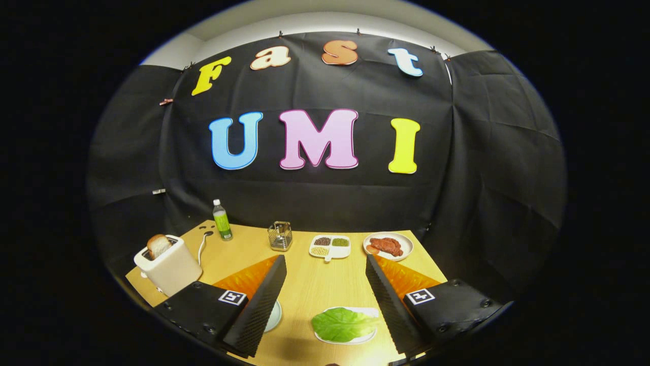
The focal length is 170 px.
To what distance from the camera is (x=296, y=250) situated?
619mm

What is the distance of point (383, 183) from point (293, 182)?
1.439 feet

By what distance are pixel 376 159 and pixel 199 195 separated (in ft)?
3.461

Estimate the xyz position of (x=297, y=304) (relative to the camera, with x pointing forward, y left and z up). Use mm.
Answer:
(335, 86, -350)

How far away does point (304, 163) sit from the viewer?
76.2 cm

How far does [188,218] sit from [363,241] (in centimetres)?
115.2

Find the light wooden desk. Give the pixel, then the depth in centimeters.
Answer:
(310, 290), 40.0 centimeters

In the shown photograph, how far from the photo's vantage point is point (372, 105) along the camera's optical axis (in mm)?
686

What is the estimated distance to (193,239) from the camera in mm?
594

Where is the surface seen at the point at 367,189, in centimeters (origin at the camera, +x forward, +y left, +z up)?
(79.8, -18.4, 0.2)

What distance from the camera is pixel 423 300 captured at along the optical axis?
2.23 inches

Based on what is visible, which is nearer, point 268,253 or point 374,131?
point 268,253

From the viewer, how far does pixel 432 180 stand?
79.4cm

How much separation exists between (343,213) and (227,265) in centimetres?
60.2

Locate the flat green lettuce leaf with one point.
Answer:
(341,324)

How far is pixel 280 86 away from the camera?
2.148 ft

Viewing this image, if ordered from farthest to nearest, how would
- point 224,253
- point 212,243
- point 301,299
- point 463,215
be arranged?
point 463,215
point 212,243
point 224,253
point 301,299

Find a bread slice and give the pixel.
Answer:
(158, 246)

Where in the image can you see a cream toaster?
[170,269]

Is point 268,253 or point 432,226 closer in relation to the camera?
point 268,253

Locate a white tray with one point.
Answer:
(370, 336)

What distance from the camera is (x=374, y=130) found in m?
0.719
